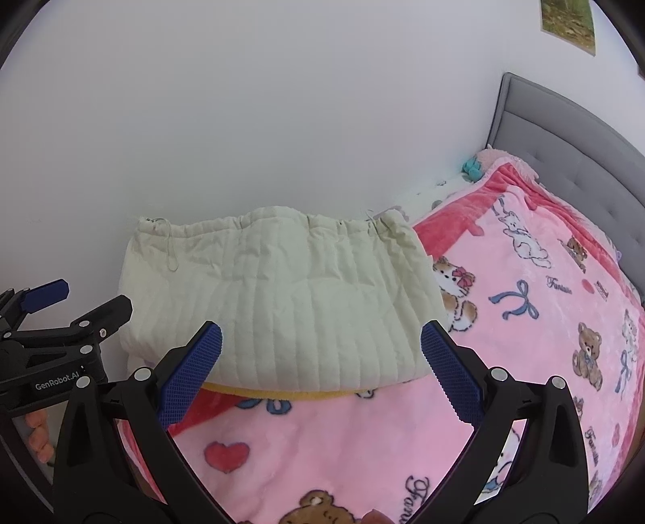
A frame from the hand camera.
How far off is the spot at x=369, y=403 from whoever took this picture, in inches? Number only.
15.1

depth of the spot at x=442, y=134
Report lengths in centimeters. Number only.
80.8

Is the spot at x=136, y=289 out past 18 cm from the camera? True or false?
True.

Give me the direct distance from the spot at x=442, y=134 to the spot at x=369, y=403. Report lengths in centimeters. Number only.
94.3

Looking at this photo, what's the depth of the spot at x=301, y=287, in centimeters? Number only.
31.7

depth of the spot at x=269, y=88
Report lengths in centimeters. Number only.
38.2

